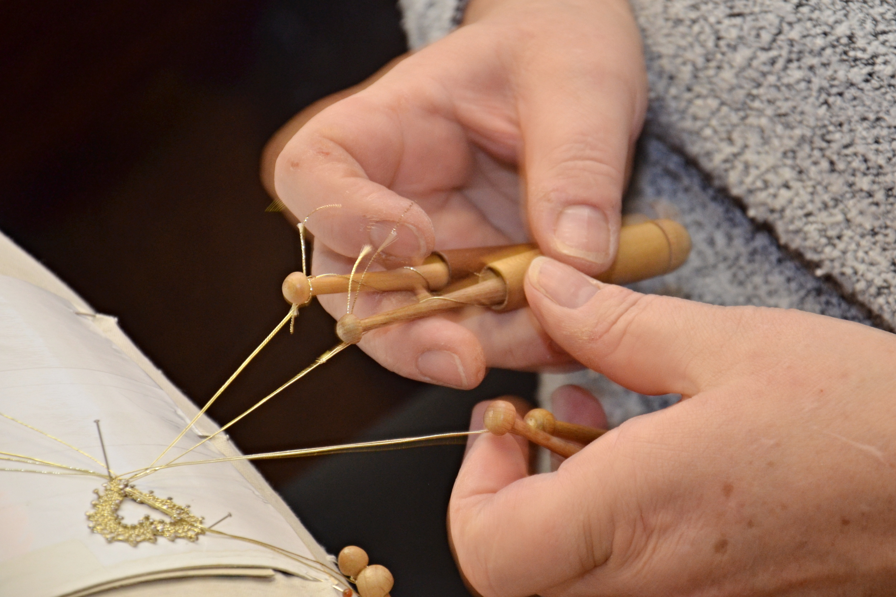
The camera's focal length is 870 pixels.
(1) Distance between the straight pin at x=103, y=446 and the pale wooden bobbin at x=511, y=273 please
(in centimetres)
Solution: 11.3
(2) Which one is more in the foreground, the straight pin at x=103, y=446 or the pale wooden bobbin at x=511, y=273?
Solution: straight pin
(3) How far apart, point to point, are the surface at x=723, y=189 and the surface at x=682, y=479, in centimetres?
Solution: 13.5
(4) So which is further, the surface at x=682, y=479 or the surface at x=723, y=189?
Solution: surface at x=723, y=189
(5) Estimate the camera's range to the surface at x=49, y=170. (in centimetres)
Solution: 33.3
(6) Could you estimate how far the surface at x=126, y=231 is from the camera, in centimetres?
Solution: 34.1
